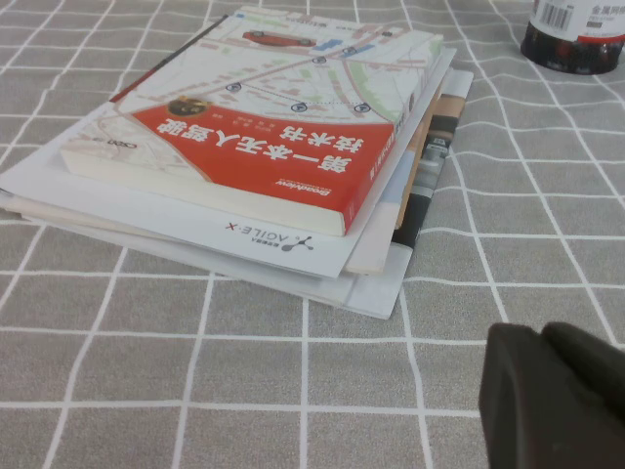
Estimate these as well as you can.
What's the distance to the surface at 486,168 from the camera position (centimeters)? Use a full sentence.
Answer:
The distance from the camera to the surface at 486,168 is 39.1 centimeters.
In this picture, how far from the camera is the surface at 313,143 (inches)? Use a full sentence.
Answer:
The surface at 313,143 is at a depth of 13.8 inches.
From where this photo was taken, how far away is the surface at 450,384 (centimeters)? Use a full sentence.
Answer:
The z-distance from the camera to the surface at 450,384 is 26.2 centimeters.
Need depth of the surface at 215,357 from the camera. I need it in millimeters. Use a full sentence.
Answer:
The depth of the surface at 215,357 is 271 millimeters.
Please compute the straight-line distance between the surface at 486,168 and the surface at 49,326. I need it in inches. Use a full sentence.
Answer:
The direct distance between the surface at 486,168 and the surface at 49,326 works out to 10.9 inches.
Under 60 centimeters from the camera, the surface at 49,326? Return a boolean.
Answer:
true
